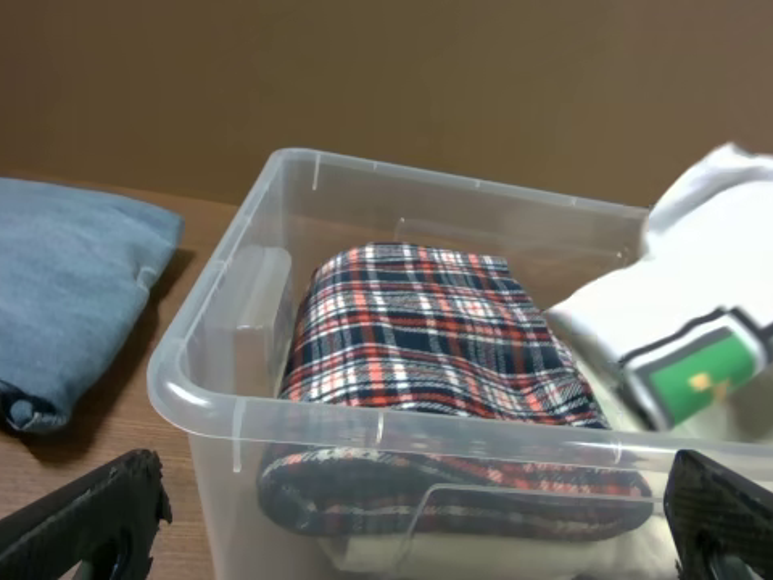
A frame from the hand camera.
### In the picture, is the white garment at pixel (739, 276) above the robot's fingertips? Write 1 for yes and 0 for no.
1.

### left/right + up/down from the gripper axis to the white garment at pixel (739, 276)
It's 18 centimetres right and 5 centimetres down.

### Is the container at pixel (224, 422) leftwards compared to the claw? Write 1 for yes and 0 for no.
1

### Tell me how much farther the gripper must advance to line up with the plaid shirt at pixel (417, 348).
Something like 16 centimetres.

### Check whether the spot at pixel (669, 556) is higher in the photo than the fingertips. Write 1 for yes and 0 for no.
0.

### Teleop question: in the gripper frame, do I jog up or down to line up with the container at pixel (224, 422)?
You'd move down.

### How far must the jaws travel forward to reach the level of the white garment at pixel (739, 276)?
Close to 19 centimetres.

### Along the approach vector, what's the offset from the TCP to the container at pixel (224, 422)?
I'd say 5 centimetres.

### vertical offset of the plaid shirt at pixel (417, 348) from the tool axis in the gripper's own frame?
You'd move 8 centimetres down.

